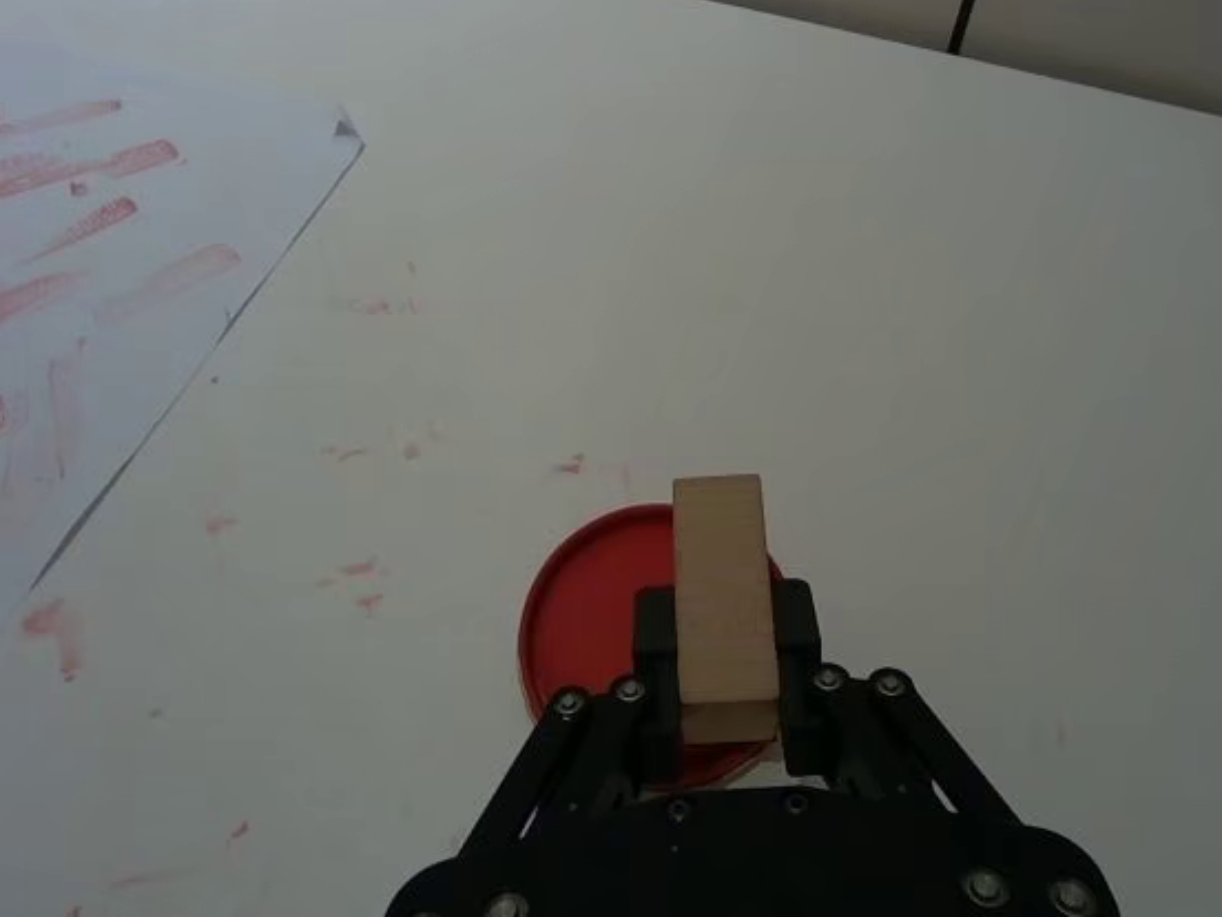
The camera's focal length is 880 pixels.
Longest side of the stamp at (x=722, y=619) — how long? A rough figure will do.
Estimated 49mm.

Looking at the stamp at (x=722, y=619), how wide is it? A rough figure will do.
Something like 18mm.

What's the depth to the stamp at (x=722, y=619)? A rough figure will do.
It's about 159mm away.

